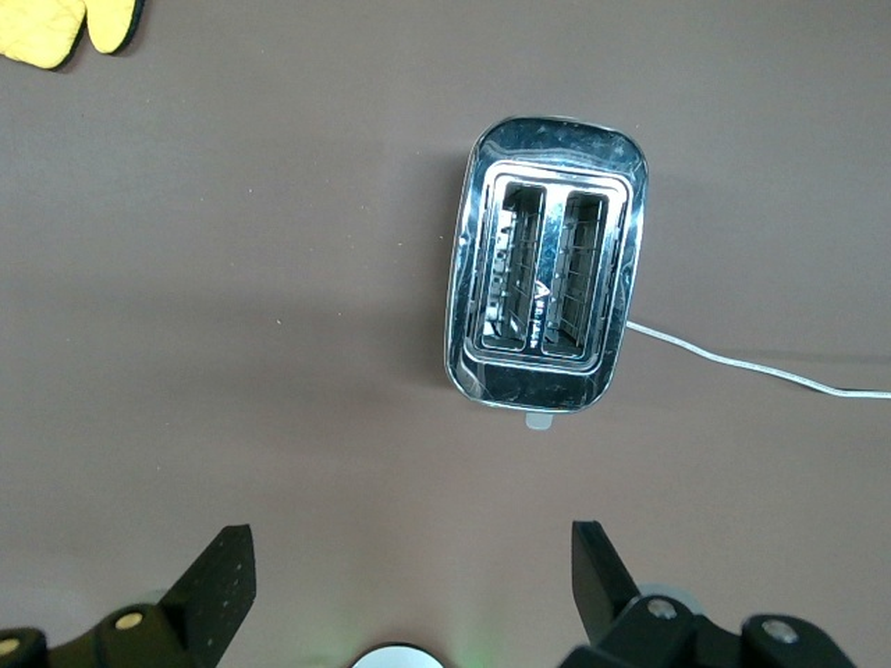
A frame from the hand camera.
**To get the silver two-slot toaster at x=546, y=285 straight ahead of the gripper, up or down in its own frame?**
up

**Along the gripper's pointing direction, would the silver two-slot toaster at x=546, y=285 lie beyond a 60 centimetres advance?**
no

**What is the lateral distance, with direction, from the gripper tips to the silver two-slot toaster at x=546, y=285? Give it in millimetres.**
right by 96 millimetres

